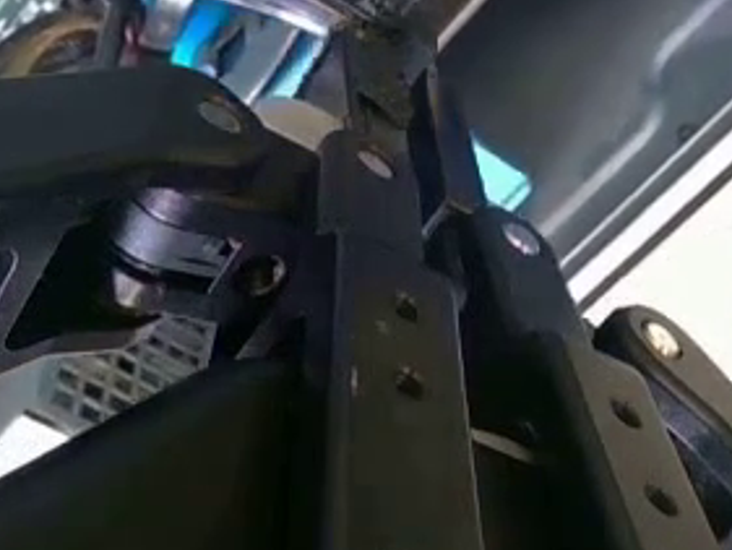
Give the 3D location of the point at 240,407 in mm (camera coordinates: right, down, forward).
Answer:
(-10, 10, 84)

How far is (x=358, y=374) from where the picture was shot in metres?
0.082

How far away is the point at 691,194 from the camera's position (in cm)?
18.6

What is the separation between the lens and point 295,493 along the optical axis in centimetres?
7.6

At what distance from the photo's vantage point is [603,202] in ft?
0.669

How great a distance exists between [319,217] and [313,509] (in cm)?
4.0

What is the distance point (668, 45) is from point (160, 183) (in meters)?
0.147

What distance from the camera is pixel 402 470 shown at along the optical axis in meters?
0.076

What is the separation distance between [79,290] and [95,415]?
0.414 feet

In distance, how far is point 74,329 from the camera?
100 millimetres

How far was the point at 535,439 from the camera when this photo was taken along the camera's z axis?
95 mm

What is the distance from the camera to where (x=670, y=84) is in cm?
20.7

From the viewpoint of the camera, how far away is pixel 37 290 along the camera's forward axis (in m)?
0.100

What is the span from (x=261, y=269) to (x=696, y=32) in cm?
13.5

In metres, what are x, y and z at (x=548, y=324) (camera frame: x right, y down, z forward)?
(0.019, 0.005, 0.108)

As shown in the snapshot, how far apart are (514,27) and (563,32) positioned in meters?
0.021

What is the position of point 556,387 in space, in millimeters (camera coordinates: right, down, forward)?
(17, 10, 95)
